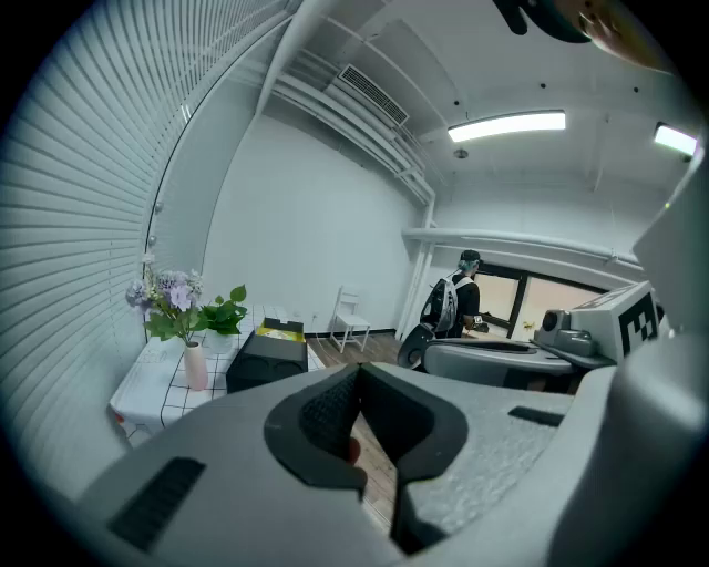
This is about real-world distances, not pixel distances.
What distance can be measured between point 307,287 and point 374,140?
2.079m

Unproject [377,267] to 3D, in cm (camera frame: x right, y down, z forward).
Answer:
(35.7, -25.5, 275.5)

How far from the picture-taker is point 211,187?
854 millimetres

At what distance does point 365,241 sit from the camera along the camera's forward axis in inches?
98.60

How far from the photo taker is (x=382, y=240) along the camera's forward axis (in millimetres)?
2708

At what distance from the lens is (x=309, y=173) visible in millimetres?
1782

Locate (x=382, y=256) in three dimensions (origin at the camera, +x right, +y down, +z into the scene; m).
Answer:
(0.456, -0.446, 2.780)

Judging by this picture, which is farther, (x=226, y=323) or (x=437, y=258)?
(x=437, y=258)

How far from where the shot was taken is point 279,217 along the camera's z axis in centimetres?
170.5

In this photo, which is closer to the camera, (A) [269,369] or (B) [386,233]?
(A) [269,369]

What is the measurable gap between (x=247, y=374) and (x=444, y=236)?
282.0cm

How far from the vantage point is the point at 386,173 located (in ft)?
8.073

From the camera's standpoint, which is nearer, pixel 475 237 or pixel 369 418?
pixel 369 418

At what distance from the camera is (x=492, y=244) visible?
78.31 inches

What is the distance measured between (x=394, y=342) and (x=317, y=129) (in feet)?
11.709

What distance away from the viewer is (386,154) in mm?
1994

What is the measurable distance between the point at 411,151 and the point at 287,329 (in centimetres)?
271.8

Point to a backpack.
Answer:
(452, 301)
